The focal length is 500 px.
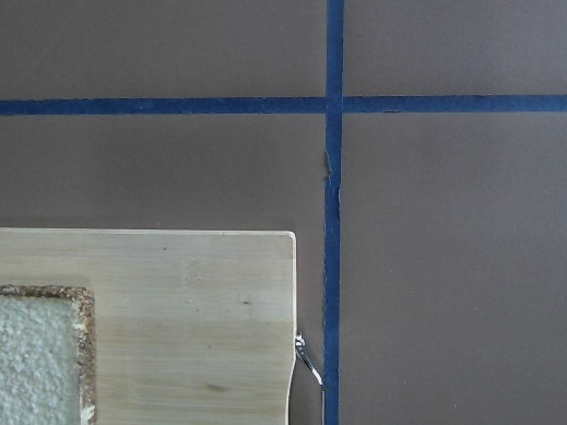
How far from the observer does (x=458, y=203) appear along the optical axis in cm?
31.2

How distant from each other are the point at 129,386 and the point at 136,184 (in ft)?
0.43

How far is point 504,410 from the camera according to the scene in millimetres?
320

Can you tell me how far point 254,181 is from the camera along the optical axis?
1.063ft

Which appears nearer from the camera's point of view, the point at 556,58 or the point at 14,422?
the point at 556,58

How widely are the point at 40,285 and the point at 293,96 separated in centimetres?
20.2

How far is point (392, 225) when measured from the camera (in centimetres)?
31.8

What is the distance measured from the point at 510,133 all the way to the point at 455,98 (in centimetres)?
4.1

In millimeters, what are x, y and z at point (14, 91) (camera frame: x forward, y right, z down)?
(335, -175, -79)

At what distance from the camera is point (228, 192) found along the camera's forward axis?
32.6 centimetres

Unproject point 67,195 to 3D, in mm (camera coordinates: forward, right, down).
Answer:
(337, -142, -12)

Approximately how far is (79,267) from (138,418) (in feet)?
0.34

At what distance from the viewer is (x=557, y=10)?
11.66 inches

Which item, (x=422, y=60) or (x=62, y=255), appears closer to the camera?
(x=422, y=60)

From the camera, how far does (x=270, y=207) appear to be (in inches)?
12.77

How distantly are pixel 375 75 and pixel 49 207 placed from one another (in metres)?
0.23

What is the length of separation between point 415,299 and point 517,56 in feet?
0.53

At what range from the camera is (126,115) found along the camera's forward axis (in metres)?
0.33

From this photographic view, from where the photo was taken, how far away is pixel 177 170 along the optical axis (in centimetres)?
32.9

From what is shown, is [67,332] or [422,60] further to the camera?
[67,332]

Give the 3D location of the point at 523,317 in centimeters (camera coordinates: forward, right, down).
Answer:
(31.4, 15.2, 6.6)
